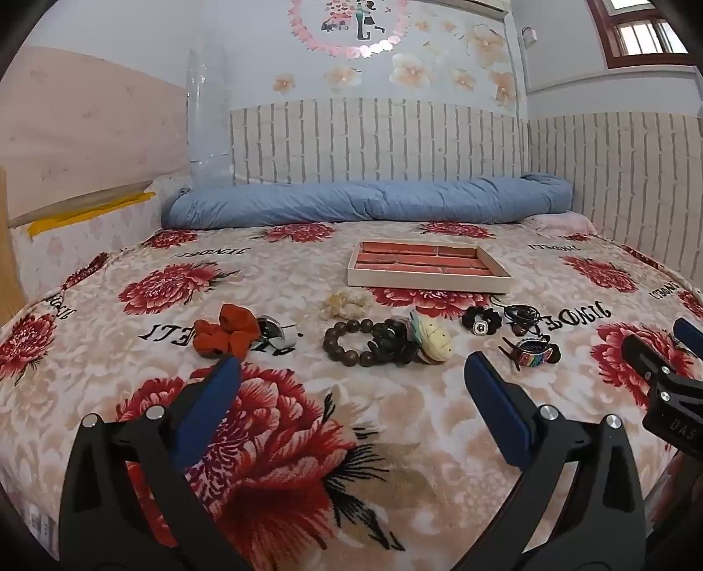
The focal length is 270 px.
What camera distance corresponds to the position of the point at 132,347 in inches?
12.06

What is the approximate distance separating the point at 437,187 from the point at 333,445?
3.847ft

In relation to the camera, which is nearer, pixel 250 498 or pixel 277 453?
pixel 250 498

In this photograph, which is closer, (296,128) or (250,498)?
(250,498)

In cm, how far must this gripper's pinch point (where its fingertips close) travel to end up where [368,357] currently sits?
19.0

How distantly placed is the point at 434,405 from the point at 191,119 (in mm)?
1695

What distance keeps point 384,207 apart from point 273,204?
0.446 metres

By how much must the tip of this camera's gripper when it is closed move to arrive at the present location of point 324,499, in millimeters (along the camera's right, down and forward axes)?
(-19, 126, 19)

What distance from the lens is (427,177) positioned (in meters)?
1.432

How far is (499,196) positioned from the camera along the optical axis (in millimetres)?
1046

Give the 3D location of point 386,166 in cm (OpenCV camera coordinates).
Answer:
(19.6, -62.6, 140.5)

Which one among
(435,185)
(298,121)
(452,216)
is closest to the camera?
(452,216)

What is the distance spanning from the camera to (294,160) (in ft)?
4.488

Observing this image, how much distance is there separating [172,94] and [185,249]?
93.2cm

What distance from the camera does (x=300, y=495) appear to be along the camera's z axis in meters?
0.151

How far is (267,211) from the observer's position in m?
1.033

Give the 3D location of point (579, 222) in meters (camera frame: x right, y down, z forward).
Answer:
(1.088, -0.273, 0.931)

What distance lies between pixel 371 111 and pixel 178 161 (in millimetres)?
1068

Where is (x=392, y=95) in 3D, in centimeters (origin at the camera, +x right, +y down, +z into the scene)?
(22.7, -101.6, 124.1)

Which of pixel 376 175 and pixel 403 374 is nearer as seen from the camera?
pixel 403 374

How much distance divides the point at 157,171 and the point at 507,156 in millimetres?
1948

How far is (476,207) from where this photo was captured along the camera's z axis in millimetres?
1050

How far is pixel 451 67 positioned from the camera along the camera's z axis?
1157 millimetres

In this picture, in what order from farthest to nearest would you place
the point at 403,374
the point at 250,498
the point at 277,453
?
1. the point at 403,374
2. the point at 277,453
3. the point at 250,498

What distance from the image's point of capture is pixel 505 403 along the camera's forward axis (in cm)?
7.3

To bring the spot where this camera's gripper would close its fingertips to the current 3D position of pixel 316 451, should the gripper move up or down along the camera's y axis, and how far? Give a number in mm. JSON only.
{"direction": "down", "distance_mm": 108}

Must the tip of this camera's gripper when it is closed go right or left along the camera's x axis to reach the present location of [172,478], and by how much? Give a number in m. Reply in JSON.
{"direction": "left", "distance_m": 0.042}
